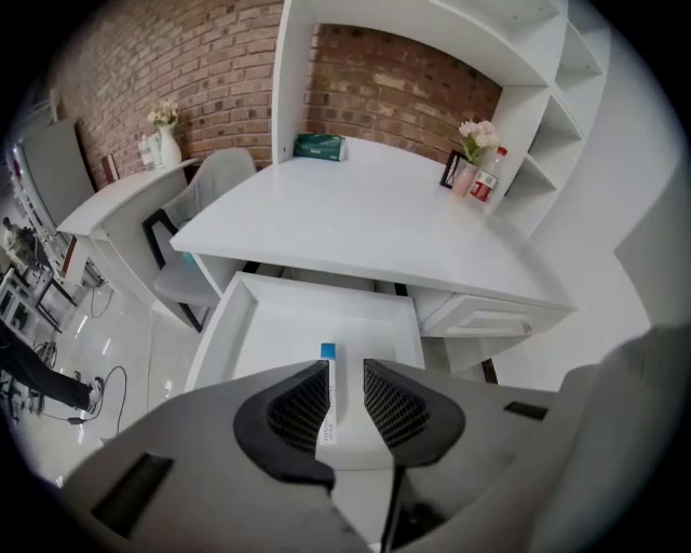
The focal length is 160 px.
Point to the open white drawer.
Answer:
(218, 325)

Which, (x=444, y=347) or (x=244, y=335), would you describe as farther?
(x=444, y=347)

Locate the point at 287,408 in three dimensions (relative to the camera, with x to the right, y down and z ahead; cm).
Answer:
(-2.7, 6.3, 6.2)

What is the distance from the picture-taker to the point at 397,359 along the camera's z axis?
28.9 cm

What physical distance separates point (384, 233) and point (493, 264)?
8.67 inches

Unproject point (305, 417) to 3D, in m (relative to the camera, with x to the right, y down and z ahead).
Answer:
(-0.023, 0.082, 0.074)

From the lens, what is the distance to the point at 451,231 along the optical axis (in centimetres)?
27.6

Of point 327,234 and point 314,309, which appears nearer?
point 327,234

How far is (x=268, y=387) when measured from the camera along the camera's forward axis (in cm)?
6.3

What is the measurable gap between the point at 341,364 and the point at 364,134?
796 mm

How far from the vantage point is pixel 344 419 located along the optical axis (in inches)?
8.83

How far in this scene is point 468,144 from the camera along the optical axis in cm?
39.8

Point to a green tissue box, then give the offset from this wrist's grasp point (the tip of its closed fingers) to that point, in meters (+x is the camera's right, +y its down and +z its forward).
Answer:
[321, 146], offset (-0.087, -0.479, 0.339)

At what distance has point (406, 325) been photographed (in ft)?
0.94

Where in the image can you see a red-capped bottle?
(488, 178)

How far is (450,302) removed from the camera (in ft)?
0.74

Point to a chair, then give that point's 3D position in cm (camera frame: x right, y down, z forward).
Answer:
(206, 185), at (-61.4, -40.2, 53.5)

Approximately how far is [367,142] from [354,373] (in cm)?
72.9

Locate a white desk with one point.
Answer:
(378,217)

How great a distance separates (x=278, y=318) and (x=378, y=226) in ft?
0.87

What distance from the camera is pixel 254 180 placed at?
0.29m

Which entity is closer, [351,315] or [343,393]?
[343,393]
